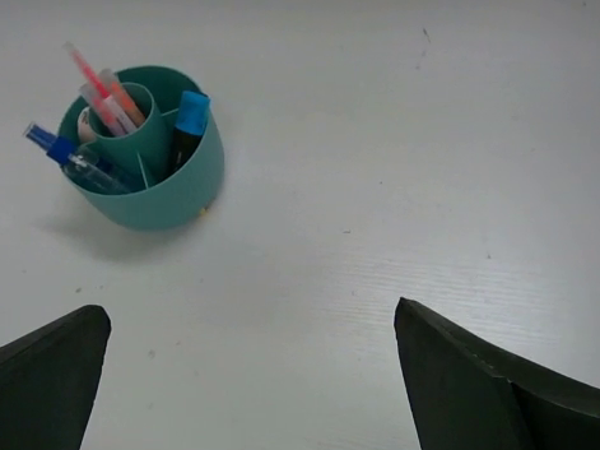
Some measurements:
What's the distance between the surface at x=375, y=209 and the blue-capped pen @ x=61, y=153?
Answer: 29.5cm
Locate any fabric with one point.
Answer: not found
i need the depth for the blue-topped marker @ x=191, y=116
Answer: 43.8cm
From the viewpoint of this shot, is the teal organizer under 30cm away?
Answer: no
